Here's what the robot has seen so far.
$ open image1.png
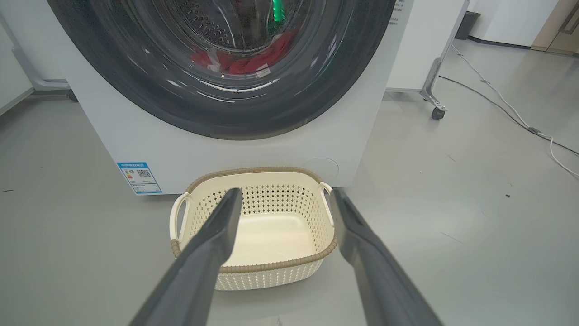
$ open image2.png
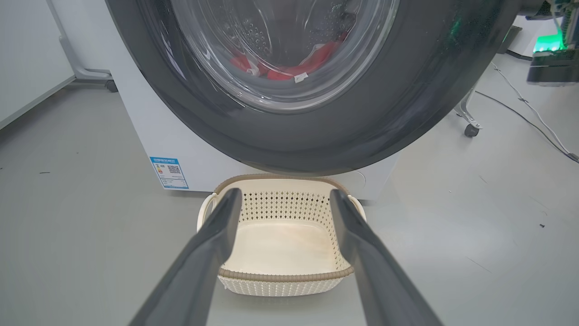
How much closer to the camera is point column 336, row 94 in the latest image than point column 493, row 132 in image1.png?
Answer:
24.4 inches
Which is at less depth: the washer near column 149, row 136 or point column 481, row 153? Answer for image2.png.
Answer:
the washer near column 149, row 136
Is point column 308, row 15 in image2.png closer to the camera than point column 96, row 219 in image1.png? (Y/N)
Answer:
Y
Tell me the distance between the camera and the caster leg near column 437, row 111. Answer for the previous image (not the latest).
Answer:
40.4 inches
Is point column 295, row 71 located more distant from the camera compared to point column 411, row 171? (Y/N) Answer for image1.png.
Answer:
N
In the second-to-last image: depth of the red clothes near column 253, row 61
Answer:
16.3 inches
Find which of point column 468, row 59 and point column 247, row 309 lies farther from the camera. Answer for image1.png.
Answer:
point column 468, row 59
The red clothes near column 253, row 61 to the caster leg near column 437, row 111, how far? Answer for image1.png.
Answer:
38.7 inches
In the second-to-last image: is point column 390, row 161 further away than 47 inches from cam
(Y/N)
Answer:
N
